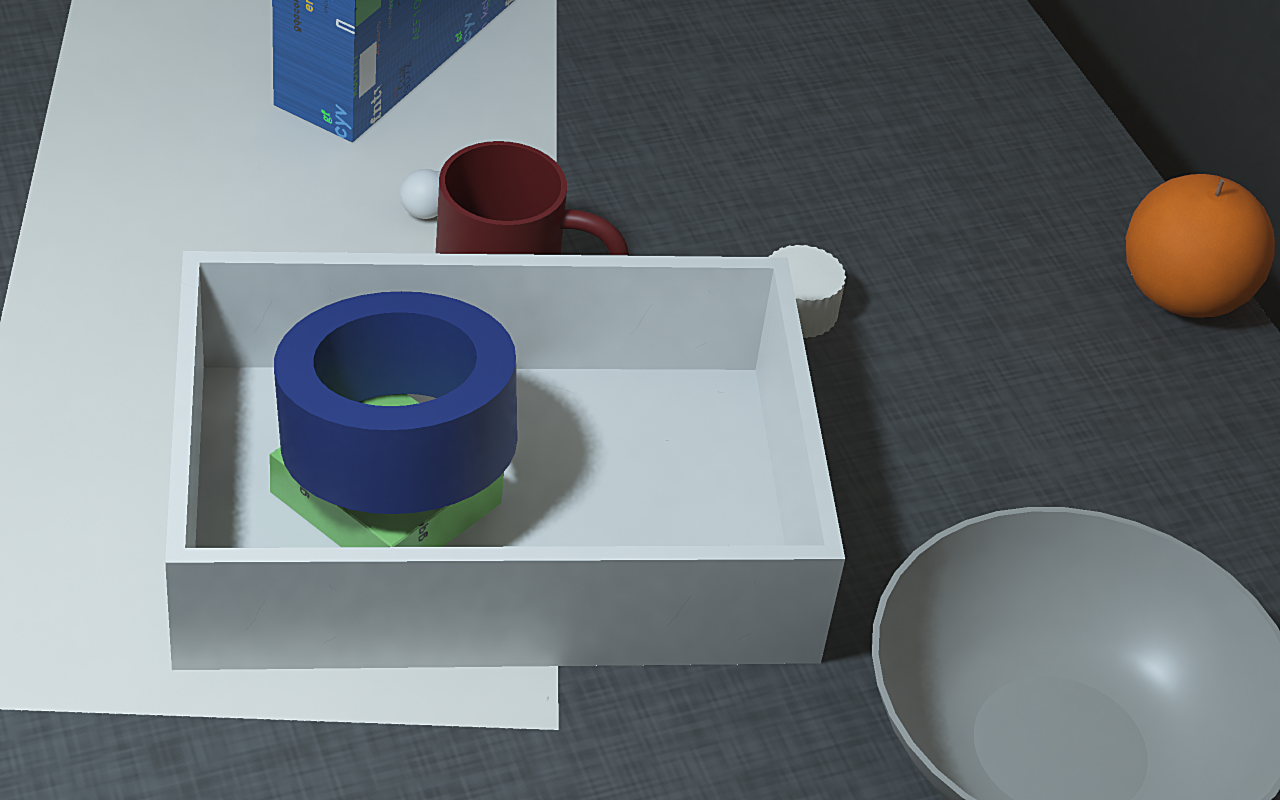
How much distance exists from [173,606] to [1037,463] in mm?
450

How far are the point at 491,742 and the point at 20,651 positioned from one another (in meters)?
0.22

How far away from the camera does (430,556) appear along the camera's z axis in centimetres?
109.9

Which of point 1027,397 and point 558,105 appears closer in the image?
point 1027,397

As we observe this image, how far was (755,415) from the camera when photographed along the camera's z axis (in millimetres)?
1281

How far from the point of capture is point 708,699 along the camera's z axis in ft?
3.79

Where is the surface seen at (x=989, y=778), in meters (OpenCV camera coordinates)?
(0.158, 0.171, 1.132)

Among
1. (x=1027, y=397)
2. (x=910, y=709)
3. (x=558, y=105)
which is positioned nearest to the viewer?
(x=910, y=709)

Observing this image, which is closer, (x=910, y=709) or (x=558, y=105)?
(x=910, y=709)

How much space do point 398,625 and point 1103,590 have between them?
1.094 ft

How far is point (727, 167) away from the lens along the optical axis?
142.2 cm

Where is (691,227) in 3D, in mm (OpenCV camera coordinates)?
(28, -95, 1383)

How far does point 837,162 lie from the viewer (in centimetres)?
143.5

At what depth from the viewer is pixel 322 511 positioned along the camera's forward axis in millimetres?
1186

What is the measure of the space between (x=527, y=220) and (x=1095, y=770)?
0.39 m

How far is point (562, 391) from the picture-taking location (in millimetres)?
1280

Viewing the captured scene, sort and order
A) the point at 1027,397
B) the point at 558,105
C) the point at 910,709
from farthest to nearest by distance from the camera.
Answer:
1. the point at 558,105
2. the point at 1027,397
3. the point at 910,709

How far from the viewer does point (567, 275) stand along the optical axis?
4.083 feet

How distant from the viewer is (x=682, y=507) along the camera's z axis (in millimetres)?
1232

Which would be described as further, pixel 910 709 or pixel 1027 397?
pixel 1027 397

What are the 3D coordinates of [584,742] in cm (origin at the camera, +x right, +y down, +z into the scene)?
(-2.5, 15.5, 113.0)

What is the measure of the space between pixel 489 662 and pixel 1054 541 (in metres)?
0.27

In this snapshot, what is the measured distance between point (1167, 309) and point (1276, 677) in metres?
0.28
